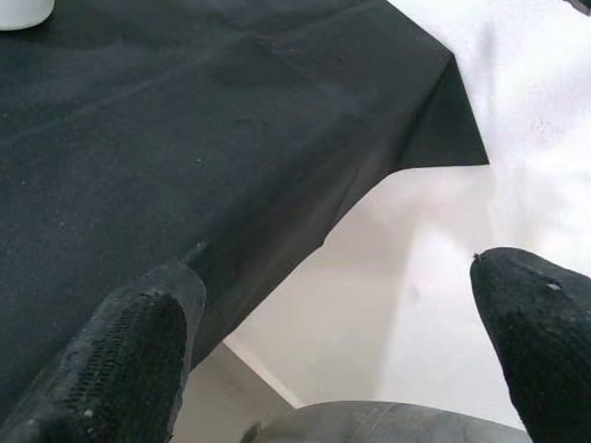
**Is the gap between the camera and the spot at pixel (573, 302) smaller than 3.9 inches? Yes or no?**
Yes.

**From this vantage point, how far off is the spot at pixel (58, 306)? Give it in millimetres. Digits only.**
188

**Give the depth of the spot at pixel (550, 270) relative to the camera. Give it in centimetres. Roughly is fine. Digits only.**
8

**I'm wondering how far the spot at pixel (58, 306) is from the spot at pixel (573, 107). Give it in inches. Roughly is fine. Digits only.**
18

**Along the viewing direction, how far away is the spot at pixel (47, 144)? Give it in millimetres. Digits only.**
231

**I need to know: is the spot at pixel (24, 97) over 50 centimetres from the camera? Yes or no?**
No.

